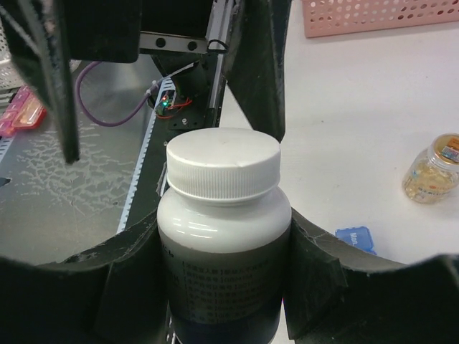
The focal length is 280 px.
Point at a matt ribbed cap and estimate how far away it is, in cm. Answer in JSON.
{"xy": [216, 164], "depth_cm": 7.8}
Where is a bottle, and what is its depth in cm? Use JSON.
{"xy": [432, 175], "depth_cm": 30.4}
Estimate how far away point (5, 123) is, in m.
0.626
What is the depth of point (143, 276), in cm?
8.7
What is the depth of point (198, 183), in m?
0.080
